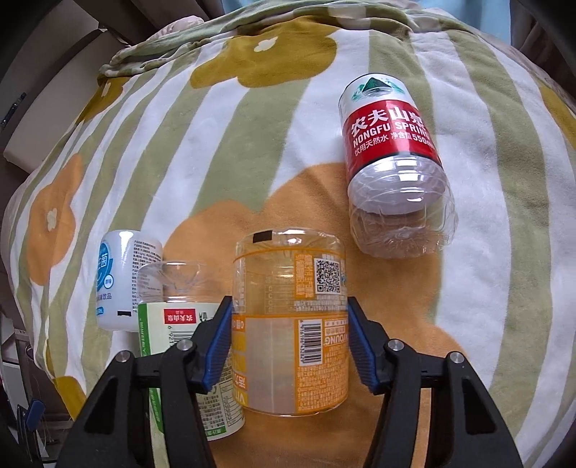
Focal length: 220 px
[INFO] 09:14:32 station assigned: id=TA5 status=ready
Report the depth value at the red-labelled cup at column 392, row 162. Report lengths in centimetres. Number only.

9.6

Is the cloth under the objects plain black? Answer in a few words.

No, it is patterned.

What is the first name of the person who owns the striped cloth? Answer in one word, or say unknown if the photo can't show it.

Unknown

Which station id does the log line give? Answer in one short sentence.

The station id is TA5.

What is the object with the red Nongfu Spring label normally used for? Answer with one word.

Drinking

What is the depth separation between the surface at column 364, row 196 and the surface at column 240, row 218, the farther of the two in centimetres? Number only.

6.2

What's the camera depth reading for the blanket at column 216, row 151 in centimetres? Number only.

19.5

